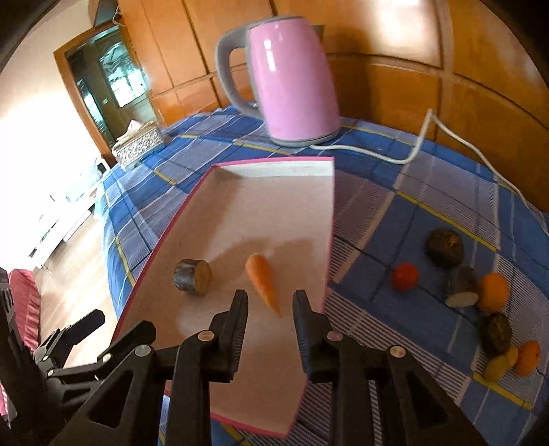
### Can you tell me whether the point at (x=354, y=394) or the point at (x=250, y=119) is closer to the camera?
Looks like the point at (x=354, y=394).

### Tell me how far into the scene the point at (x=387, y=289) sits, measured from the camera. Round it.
0.17 m from the camera.

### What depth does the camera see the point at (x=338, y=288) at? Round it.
Somewhere near 0.18 m.

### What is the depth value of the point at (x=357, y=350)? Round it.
0.07 m from the camera.

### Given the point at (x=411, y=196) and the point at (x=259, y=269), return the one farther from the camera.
Looks like the point at (x=411, y=196).

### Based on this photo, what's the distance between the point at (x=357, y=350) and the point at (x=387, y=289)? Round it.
0.13 m or so.

